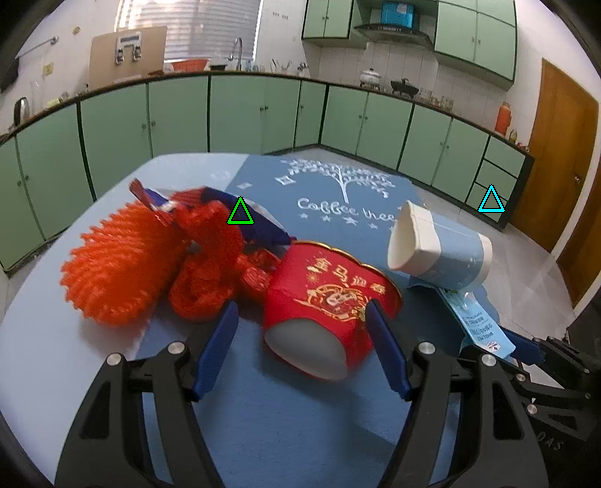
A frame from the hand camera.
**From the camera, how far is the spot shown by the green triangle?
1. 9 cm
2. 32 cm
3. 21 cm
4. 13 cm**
4. 13 cm

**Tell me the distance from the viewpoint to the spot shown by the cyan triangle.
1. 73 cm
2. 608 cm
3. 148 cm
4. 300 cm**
3. 148 cm

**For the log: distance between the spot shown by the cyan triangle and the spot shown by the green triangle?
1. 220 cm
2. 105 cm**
1. 220 cm

